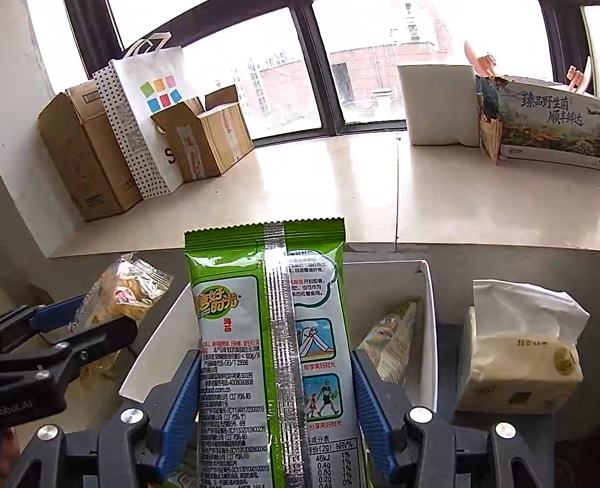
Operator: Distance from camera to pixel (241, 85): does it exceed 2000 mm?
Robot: no
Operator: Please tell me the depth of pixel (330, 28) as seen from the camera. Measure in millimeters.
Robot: The camera is 669 mm from pixel (330, 28).
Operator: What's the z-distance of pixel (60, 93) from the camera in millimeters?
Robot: 521 mm.
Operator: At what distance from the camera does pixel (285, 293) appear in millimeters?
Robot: Roughly 113 mm from the viewpoint.
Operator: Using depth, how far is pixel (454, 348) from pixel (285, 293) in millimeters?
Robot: I'd say 317 mm.
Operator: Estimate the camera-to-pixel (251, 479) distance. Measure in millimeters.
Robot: Depth: 74 mm.
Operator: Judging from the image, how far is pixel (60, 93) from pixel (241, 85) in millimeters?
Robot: Looks like 530 mm.
